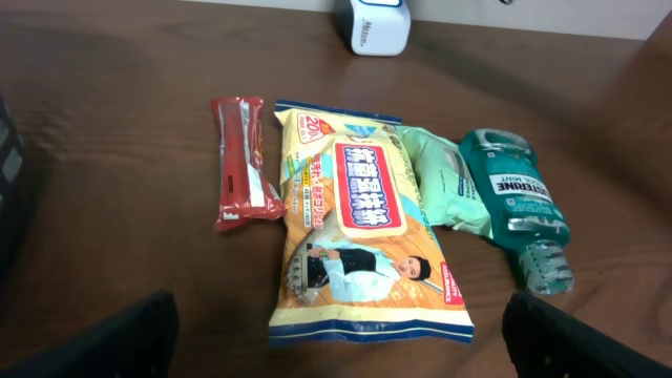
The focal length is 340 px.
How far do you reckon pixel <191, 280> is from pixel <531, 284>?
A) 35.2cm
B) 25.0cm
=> B) 25.0cm
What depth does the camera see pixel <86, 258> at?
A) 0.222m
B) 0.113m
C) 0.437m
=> A) 0.222m
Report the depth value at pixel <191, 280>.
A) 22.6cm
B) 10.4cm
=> A) 22.6cm
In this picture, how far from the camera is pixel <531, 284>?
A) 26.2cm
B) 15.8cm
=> A) 26.2cm
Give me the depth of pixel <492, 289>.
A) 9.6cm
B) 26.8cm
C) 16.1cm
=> B) 26.8cm
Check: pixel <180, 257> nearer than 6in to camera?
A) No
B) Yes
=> A) No
